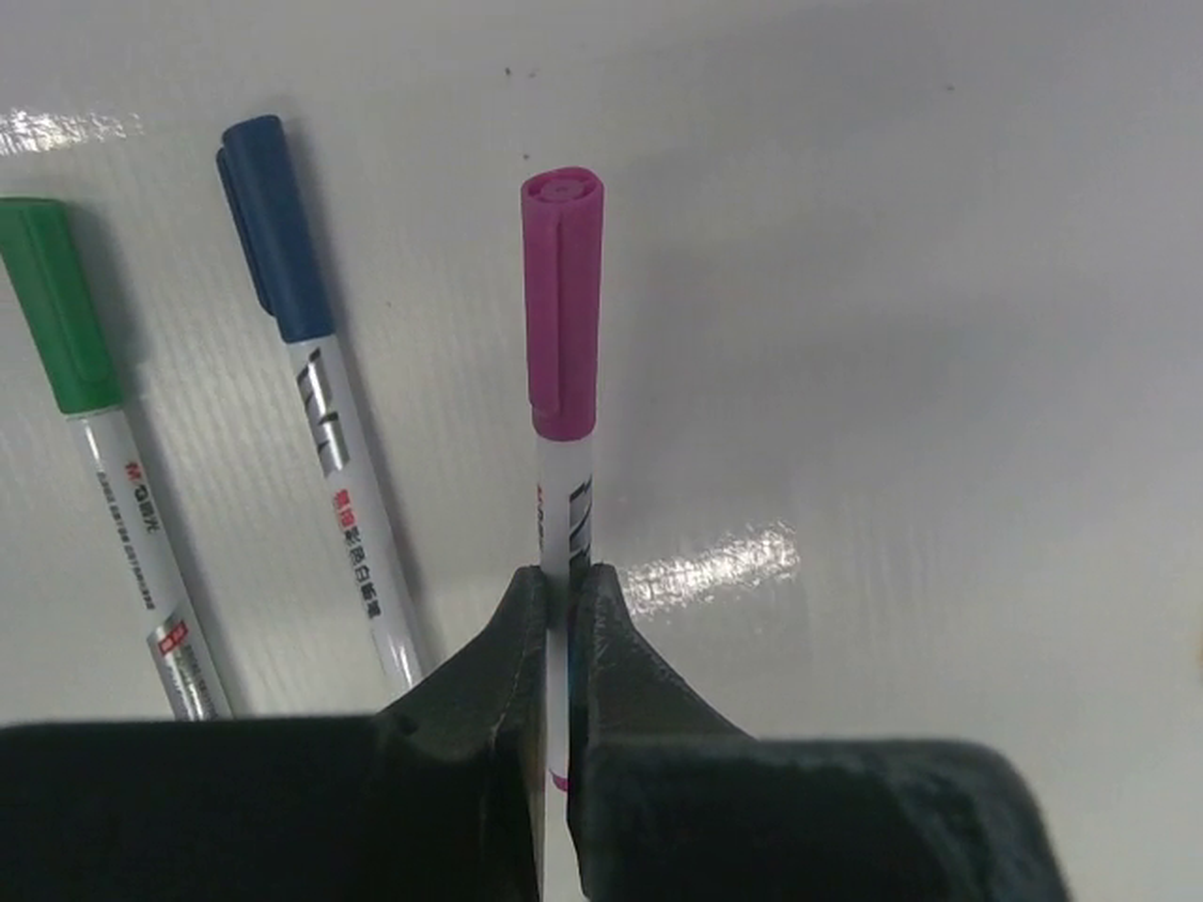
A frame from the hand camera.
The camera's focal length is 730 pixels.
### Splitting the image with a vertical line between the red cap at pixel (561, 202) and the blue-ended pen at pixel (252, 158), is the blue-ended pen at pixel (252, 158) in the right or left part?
left

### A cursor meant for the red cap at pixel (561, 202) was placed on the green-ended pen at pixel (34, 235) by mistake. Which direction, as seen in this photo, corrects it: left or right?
right

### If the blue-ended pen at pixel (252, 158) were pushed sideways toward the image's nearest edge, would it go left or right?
left

